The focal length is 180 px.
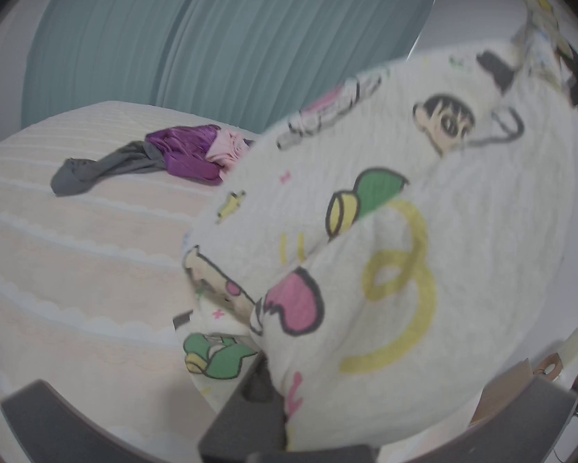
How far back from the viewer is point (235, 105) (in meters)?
1.159

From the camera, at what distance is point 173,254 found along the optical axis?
0.165 m

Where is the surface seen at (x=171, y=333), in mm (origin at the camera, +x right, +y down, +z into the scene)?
(-89, 77, 109)

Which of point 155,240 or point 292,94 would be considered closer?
point 155,240

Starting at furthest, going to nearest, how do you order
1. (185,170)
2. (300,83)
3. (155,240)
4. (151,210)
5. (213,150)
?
(300,83) → (213,150) → (185,170) → (151,210) → (155,240)

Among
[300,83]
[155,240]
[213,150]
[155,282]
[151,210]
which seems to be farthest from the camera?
[300,83]

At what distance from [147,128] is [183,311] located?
604 mm

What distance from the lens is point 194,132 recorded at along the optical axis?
1.080 feet

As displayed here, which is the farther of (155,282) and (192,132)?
(192,132)

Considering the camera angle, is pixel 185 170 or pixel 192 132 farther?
pixel 192 132

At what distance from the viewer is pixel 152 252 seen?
15.5 cm

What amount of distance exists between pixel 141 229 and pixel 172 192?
9.5 cm

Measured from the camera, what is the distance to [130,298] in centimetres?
11.1

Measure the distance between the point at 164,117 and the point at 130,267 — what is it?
817 mm

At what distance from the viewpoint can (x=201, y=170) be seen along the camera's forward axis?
29.2 cm

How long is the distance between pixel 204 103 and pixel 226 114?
183mm

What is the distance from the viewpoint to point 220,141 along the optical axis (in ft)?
1.118

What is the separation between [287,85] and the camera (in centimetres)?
115.8

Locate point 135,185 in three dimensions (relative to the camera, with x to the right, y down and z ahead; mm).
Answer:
(-233, -72, 217)

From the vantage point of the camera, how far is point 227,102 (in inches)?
44.48

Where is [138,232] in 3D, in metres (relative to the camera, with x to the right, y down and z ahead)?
(-0.168, -0.001, 0.164)

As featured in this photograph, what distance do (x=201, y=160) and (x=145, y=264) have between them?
0.760 feet

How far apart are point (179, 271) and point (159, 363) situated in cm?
8.7
